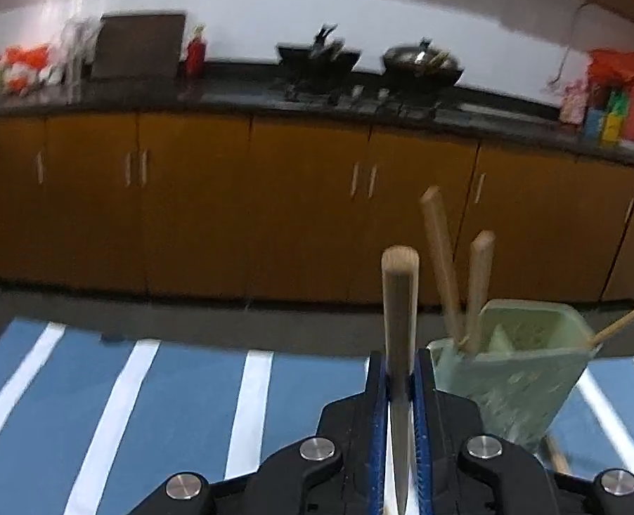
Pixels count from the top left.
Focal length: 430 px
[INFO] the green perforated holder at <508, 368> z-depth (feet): 1
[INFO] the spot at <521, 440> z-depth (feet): 1
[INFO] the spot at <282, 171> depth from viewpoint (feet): 4
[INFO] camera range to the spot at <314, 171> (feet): 5
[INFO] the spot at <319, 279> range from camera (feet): 5
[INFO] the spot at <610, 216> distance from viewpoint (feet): 5
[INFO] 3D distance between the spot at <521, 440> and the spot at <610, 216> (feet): 5
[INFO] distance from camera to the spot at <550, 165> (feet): 5
